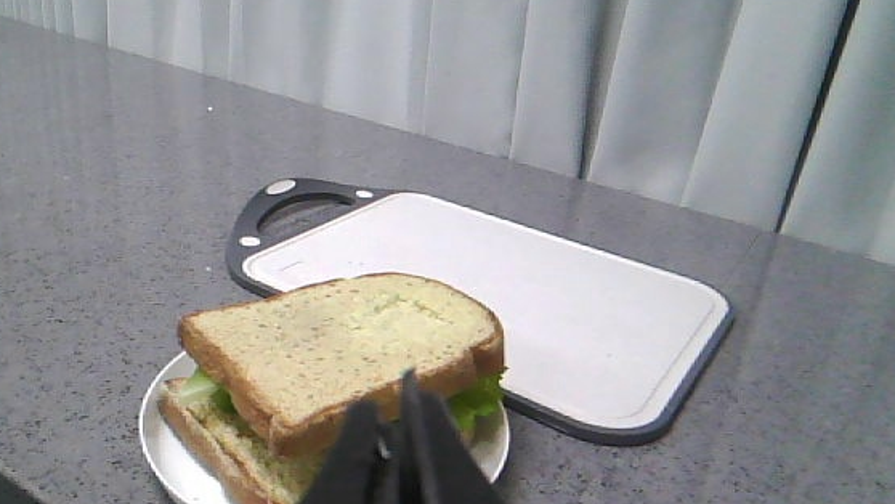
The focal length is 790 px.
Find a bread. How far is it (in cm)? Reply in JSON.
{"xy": [307, 350], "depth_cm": 36.8}
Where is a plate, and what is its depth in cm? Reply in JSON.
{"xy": [196, 490], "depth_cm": 36.3}
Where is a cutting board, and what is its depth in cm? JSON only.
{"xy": [613, 334], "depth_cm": 52.8}
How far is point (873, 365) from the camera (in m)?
0.538
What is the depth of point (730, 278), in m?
0.644
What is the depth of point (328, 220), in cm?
66.8
